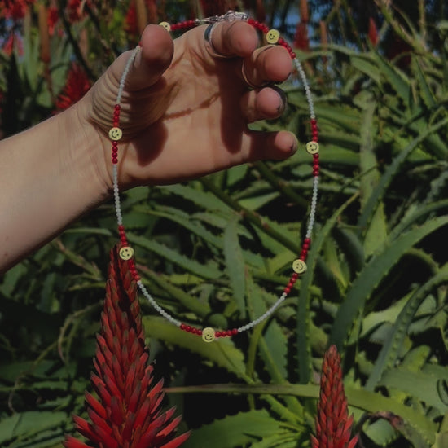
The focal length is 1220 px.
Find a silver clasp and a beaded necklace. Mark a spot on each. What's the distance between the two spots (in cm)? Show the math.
Silver clasp: at (226, 17), depth ≈ 71.4 cm
Beaded necklace: at (309, 148), depth ≈ 73.2 cm
Difference across the image ≈ 9.1 cm
Depth difference = 73.2 − 71.4 = 1.8 cm
Total distance = √(difference across the image² + depth difference²) = √(9.1² + 1.8²) = 9.3 cm
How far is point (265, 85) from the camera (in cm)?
69.3
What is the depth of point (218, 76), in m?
0.734
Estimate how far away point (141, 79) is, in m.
0.686
